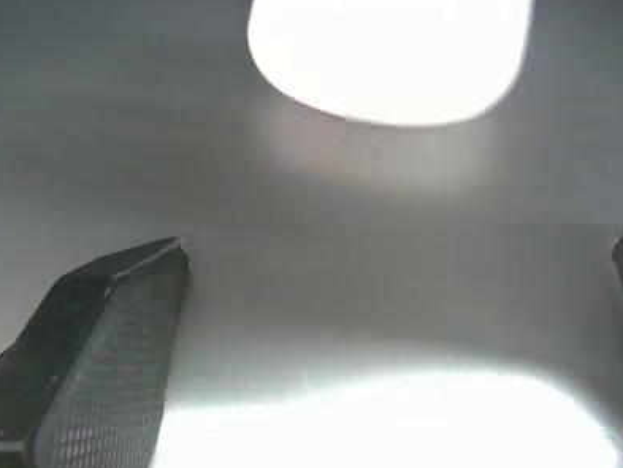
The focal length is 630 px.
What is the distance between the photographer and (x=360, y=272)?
4.00 inches

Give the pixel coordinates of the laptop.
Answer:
(29, 72)

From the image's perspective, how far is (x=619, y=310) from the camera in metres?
0.09

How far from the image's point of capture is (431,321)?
9.6cm

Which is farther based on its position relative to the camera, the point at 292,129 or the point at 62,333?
the point at 292,129

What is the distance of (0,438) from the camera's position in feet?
0.19

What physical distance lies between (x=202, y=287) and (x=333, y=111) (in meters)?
0.04

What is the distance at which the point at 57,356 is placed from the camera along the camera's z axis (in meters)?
0.07

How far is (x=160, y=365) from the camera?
0.09 metres

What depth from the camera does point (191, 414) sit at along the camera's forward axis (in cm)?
8.9

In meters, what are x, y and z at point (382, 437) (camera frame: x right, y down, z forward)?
(0.010, 0.029, 0.090)

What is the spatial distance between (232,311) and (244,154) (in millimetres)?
31

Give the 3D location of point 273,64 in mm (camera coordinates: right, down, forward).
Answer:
(-7, -31, 115)

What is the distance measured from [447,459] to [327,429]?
1.7 cm

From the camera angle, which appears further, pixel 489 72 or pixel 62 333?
pixel 489 72

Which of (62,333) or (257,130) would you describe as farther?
(257,130)

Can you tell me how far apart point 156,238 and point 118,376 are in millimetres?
32

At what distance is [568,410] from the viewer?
0.09 metres
